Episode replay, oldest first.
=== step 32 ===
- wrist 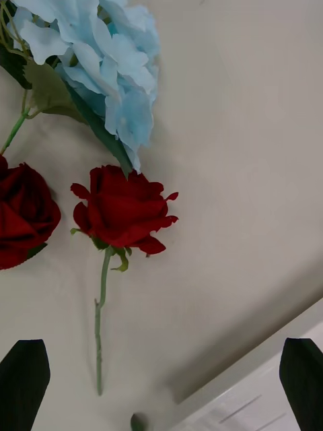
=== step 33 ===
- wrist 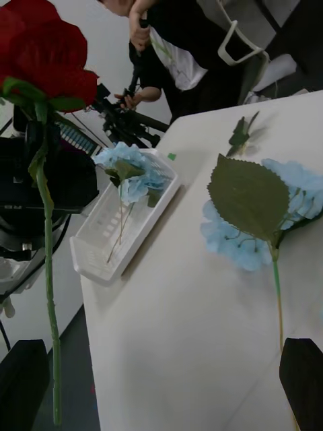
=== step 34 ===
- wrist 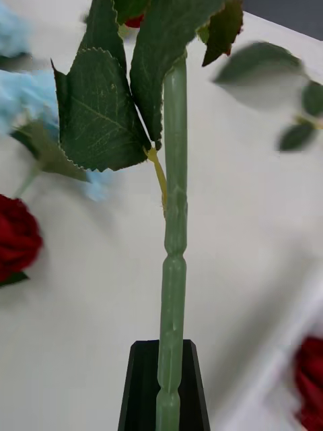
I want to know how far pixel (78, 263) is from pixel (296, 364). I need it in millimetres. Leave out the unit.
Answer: 244
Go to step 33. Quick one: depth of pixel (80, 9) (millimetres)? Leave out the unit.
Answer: 2013
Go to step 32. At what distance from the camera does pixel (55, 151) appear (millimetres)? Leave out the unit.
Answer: 241
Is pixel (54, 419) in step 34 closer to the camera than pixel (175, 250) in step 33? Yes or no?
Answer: yes
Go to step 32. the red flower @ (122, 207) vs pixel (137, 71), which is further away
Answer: red flower @ (122, 207)
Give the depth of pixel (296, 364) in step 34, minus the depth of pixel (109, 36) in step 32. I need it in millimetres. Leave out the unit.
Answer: 93
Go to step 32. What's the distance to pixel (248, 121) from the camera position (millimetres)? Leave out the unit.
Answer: 227
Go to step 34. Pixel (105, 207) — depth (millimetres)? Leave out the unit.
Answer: 321
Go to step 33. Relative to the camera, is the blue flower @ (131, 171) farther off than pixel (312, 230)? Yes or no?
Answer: yes
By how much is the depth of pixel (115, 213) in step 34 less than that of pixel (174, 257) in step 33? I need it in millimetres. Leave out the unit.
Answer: 241
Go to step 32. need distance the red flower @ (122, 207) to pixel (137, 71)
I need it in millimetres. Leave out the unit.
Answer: 88
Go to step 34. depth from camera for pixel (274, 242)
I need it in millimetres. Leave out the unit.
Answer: 274
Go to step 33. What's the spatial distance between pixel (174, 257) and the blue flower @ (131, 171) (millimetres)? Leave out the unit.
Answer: 288
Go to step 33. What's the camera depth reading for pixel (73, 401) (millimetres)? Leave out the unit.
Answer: 1988
